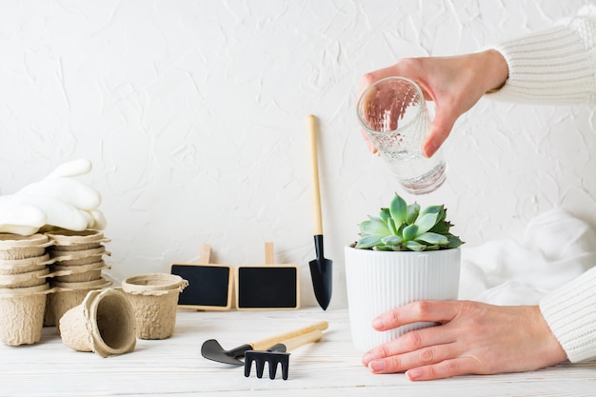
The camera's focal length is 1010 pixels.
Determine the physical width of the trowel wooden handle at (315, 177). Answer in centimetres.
The trowel wooden handle at (315, 177): about 0.9 cm.
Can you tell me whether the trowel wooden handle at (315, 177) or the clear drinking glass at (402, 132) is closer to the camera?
The clear drinking glass, by the look of it.
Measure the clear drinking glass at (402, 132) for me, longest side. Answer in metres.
0.109 m.
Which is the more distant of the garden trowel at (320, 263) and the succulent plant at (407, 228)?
The garden trowel, it's more distant.
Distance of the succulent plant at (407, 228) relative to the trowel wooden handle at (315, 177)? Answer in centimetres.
29.5 cm or so.
